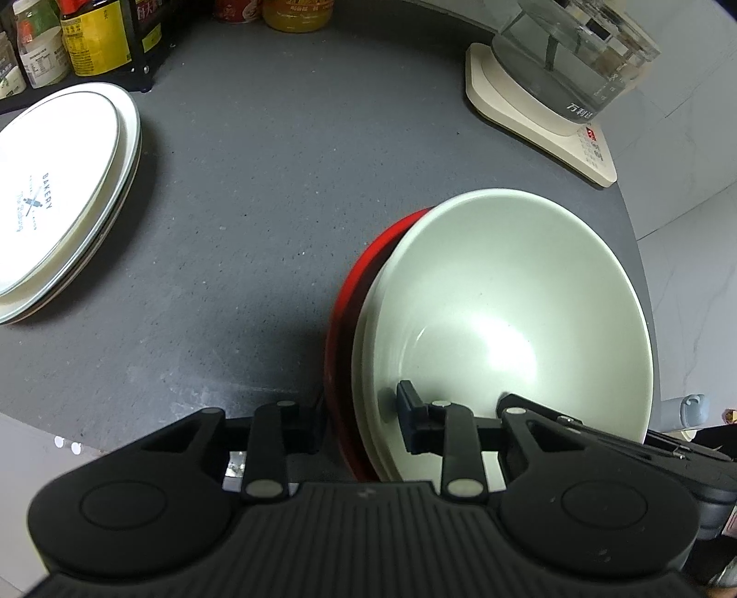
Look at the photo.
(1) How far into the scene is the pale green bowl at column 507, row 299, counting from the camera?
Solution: 19.2 centimetres
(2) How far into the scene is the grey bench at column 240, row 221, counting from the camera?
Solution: 21.7 centimetres
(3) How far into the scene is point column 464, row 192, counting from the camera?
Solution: 27.2 centimetres
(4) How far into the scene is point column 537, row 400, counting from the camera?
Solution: 19.0 centimetres
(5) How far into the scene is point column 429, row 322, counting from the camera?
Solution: 18.9 centimetres
